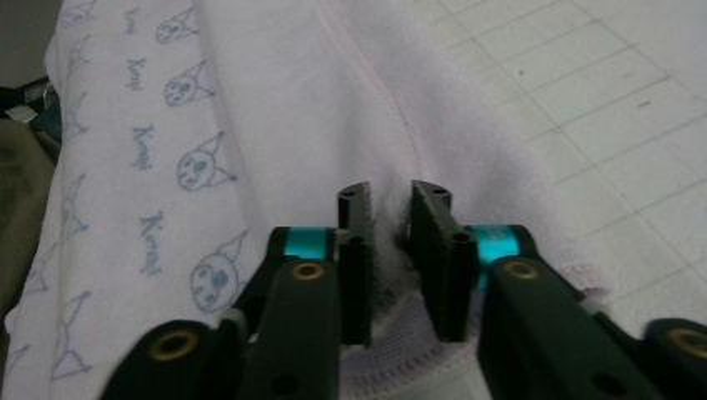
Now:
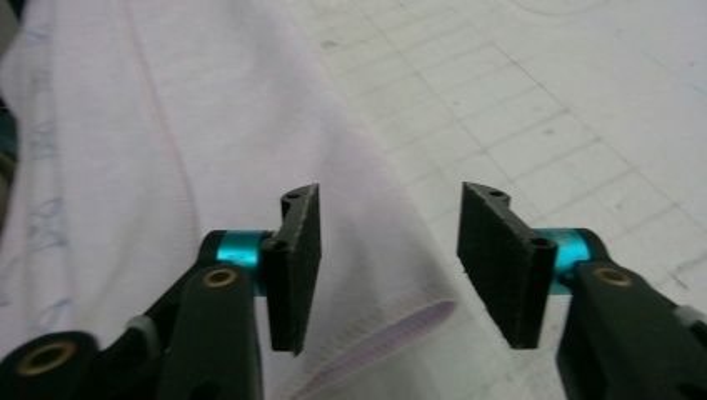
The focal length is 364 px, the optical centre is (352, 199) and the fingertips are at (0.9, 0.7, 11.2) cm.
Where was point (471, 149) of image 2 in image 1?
[542, 126]
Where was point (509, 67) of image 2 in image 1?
[590, 26]
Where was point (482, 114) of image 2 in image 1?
[556, 84]
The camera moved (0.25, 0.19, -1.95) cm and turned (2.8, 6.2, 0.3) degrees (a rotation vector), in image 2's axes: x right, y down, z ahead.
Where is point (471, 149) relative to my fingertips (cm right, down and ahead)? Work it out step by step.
In image 1: (542, 126)
Lens distortion: small
Without the rotation = (542, 126) rotated by (-2.8, -6.2, -0.3) degrees = (493, 147)
Shift in x = 493 - 471 = 22 px
Pixels from centre = 493 - 352 = 141 px
Depth = (focal length × move right - pixels from centre × move ahead) / shift = (364 × 0.25 - 141 × (-1.95)) / 22 = (91 - (-274.95)) / 22 = 365.95 / 22 = 16.6 cm
Right of the camera = (x - centre x) × depth / focal length = (471 - 352) × 16.6 / 364 = 5.4 cm
Down from the camera = (y - centre y) × depth / focal length = (149 - 199) × 16.6 / 364 = -2.3 cm
Offset = (right, down, depth) - fingertips = (5.4, -2.3, 16.6) - (0.9, 0.7, 11.2) = (4.5, -3.0, 5.4) cm
Between the fingers? no
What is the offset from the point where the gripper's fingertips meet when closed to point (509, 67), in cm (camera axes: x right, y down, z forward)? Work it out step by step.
In image 1: (590, 26)
Lens distortion: small
Without the rotation = (590, 26) rotated by (-2.8, -6.2, -0.3) degrees = (532, 56)
Shift in x = 532 - 509 = 23 px
Pixels from centre = 532 - 352 = 180 px
Depth = (focal length × move right - pixels from centre × move ahead) / shift = (364 × 0.25 - 180 × (-1.95)) / 23 = (91 - (-351)) / 23 = 442 / 23 = 19.2 cm
Right of the camera = (x - centre x) × depth / focal length = (509 - 352) × 19.2 / 364 = 8.3 cm
Down from the camera = (y - centre y) × depth / focal length = (67 - 199) × 19.2 / 364 = -7.0 cm
Offset = (right, down, depth) - fingertips = (8.3, -7.0, 19.2) - (0.9, 0.7, 11.2) = (7.4, -7.7, 8.0) cm
Between the fingers? no
